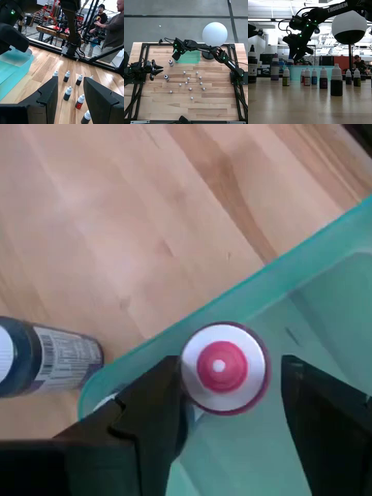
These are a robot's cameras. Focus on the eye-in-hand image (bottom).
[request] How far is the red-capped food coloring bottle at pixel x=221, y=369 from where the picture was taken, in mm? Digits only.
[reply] 100
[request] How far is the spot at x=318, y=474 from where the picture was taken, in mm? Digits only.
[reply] 76
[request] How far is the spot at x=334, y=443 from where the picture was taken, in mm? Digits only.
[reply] 69
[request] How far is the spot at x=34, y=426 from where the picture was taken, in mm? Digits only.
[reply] 211
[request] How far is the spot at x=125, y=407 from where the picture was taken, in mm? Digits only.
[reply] 69
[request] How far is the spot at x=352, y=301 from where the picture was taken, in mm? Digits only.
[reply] 190
